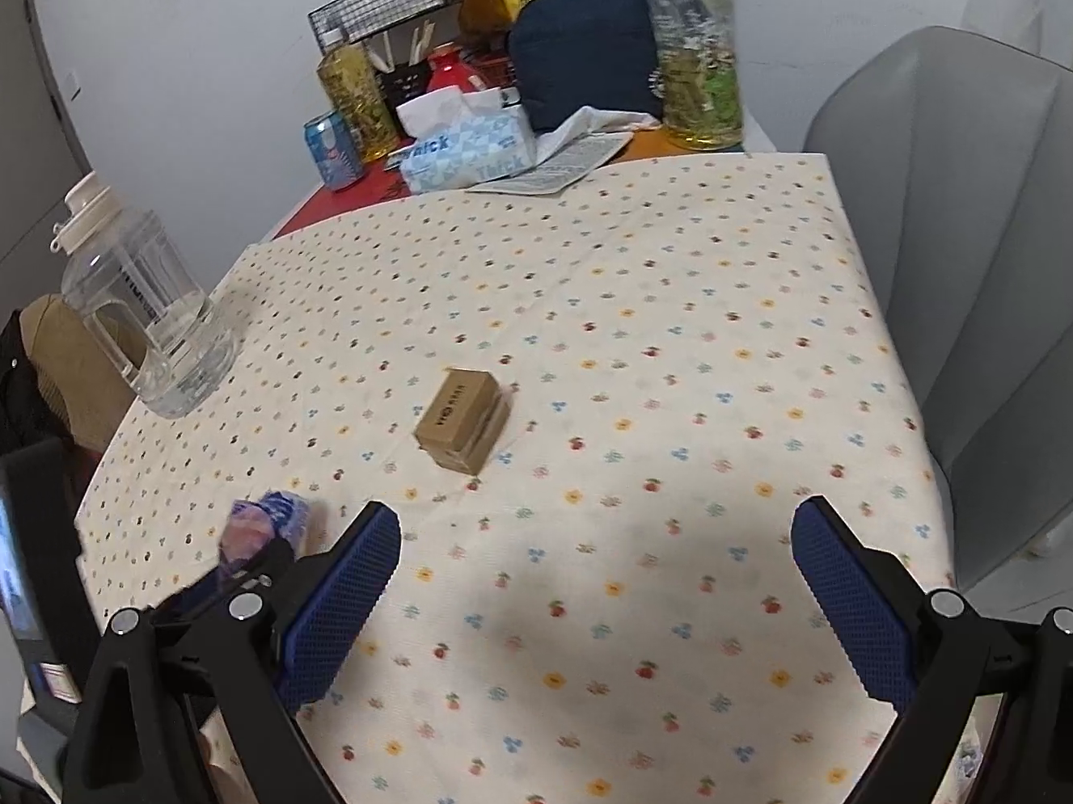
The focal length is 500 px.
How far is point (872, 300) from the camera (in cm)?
30.2
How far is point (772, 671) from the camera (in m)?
0.16
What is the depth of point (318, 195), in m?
0.65
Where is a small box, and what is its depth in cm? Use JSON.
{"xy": [465, 417], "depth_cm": 24.0}
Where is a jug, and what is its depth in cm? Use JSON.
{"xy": [173, 347], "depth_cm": 31.5}
